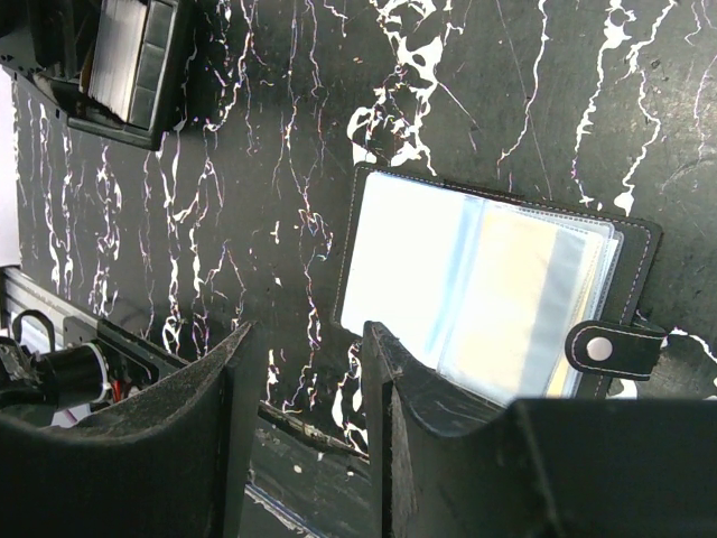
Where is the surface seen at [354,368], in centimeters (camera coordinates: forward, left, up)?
(31.1, 0.3, -6.4)

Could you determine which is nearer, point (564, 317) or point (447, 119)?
point (564, 317)

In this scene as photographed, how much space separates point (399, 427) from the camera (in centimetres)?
7.9

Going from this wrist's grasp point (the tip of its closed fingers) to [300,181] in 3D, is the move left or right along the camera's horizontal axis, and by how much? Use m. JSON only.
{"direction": "left", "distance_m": 0.024}

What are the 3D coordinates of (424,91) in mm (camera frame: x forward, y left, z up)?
(263, -35, 95)

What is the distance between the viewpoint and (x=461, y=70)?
24.9 centimetres

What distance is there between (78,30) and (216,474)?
36.8 centimetres

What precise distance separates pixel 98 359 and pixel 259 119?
0.33 m

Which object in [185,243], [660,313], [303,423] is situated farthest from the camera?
[185,243]

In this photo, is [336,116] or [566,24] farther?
[336,116]

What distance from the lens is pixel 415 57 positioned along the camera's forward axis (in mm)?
264

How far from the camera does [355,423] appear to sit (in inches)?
12.40

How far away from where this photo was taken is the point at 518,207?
0.23 meters

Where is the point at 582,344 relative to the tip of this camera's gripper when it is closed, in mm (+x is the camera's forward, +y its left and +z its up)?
(45, -102, -11)

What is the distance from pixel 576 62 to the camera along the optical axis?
0.715 ft

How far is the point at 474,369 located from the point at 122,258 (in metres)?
0.38

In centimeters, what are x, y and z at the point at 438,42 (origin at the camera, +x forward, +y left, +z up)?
(25.5, -4.1, 11.8)

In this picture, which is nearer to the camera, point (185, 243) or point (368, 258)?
point (368, 258)

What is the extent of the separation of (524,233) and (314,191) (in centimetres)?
14.1

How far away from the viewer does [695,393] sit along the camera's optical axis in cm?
20.4

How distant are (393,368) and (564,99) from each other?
176 mm

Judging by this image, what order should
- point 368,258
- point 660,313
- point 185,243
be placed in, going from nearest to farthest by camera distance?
point 660,313 → point 368,258 → point 185,243

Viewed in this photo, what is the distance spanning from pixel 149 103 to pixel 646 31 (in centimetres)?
31.5

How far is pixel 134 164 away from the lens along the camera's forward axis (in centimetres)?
44.4

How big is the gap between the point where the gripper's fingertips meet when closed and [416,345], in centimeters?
13.4

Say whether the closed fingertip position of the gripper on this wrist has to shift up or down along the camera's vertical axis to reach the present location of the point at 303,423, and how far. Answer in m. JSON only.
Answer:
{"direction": "down", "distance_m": 0.091}

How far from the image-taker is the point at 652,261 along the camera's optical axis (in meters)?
0.21
